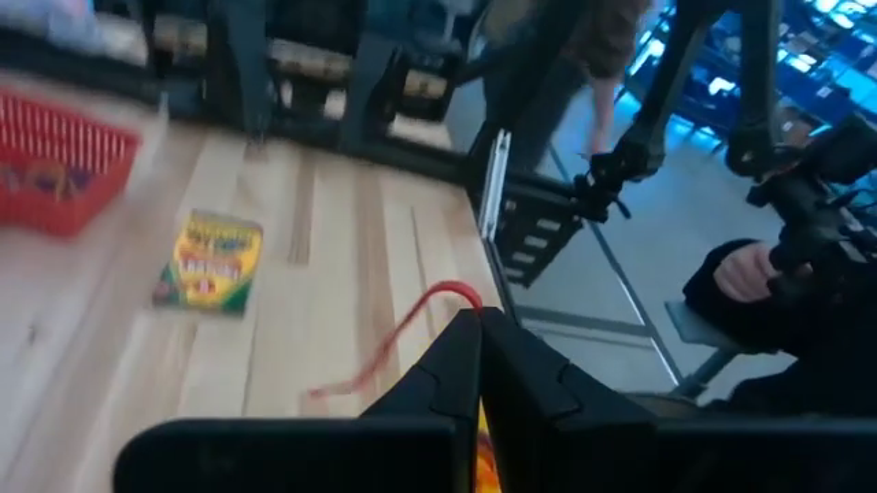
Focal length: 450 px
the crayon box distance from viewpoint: 40.5 centimeters
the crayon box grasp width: 7.2 centimeters
